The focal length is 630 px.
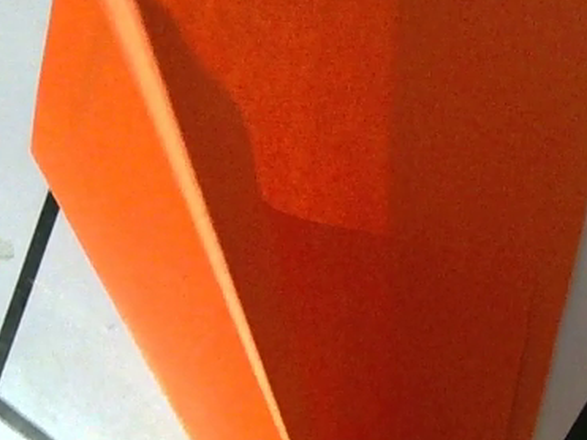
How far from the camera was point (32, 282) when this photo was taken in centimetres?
12.4

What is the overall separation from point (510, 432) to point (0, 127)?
0.109 meters

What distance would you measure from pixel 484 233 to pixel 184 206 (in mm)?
51

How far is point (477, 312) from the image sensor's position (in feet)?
0.279

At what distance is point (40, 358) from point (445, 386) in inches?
3.16

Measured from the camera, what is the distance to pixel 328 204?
92 millimetres

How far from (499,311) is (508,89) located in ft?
0.097

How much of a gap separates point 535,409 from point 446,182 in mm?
35

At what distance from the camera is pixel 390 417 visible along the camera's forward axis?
9.0 cm

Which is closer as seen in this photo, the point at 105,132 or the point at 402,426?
the point at 402,426

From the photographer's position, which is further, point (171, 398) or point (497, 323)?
point (171, 398)

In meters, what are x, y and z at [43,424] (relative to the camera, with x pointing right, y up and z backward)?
(-0.050, -0.041, -0.122)

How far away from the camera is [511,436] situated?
3.37 inches

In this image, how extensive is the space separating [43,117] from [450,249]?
81 mm

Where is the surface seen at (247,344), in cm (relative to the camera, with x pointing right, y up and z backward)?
(-0.7, -2.0, -10.0)

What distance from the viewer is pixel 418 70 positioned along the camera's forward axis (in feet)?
0.280

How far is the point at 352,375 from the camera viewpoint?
0.300 ft

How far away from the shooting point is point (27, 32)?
125mm

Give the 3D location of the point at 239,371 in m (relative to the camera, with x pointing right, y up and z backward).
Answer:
(-0.009, -0.026, -0.104)

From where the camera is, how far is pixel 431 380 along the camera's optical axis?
8.7 centimetres
